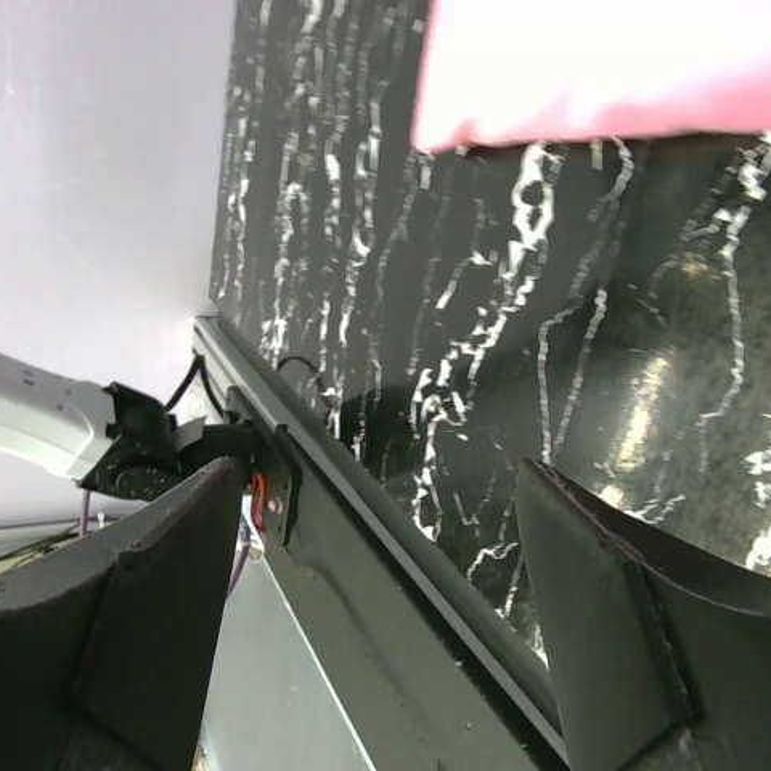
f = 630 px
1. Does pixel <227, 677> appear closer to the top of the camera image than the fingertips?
No.
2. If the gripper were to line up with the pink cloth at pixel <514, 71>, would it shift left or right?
Going by the photo, right.
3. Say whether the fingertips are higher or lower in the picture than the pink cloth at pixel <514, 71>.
The fingertips are lower in the picture.
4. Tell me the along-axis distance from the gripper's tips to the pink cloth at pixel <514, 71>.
It's 18 cm.
